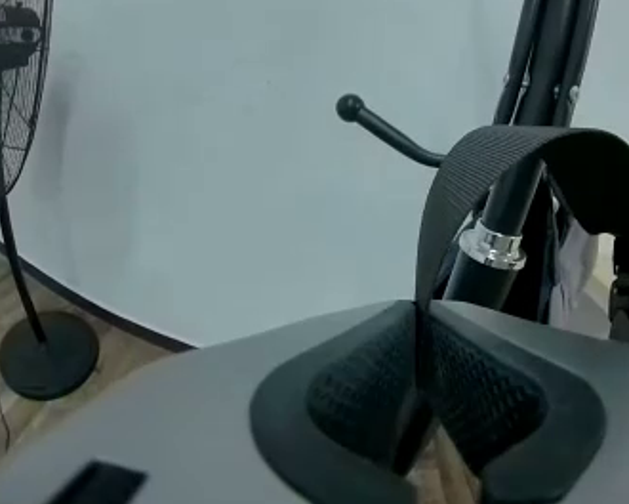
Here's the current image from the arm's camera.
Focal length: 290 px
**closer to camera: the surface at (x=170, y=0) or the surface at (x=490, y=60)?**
The surface at (x=490, y=60).

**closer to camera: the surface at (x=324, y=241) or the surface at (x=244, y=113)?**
The surface at (x=244, y=113).

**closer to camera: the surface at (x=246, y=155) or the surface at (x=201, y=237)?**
The surface at (x=246, y=155).

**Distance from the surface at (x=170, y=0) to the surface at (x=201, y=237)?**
66.6 centimetres.

